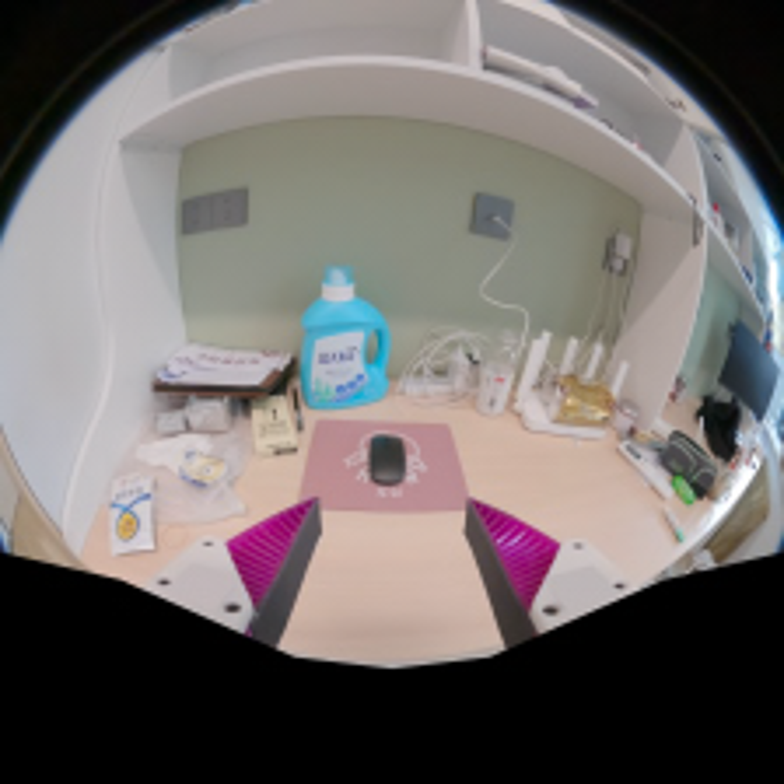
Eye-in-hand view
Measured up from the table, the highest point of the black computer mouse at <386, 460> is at 17mm.
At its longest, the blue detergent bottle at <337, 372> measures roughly 263mm.
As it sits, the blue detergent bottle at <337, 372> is 263mm tall.
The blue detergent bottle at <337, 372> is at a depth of 571mm.
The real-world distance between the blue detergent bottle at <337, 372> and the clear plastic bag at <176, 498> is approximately 371mm.
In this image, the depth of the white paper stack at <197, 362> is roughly 577mm.
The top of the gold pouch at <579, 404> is 119mm above the table.
